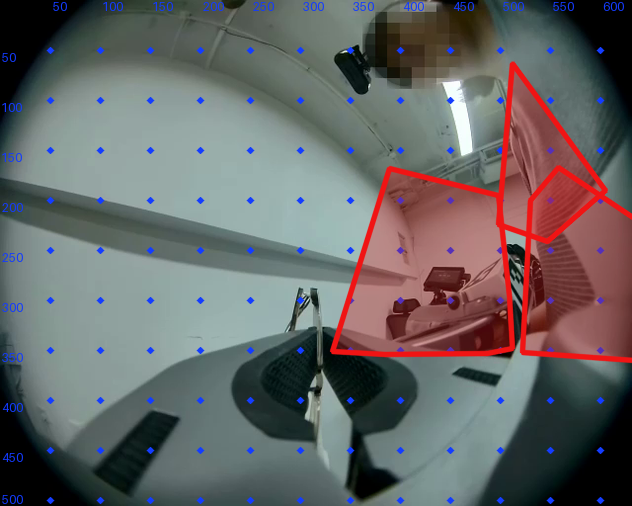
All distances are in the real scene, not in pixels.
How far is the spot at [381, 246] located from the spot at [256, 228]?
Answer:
Around 1448 mm
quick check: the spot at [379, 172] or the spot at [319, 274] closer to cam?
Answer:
The spot at [319, 274]
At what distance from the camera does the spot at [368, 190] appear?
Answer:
Around 1953 mm
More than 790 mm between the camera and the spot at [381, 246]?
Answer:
Yes
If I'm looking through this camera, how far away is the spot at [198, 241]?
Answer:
Around 628 mm
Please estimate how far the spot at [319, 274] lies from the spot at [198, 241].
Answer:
Around 816 mm
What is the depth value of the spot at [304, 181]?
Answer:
Around 1070 mm
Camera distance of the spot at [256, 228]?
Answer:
Around 710 mm
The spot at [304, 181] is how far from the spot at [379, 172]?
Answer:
Around 1758 mm
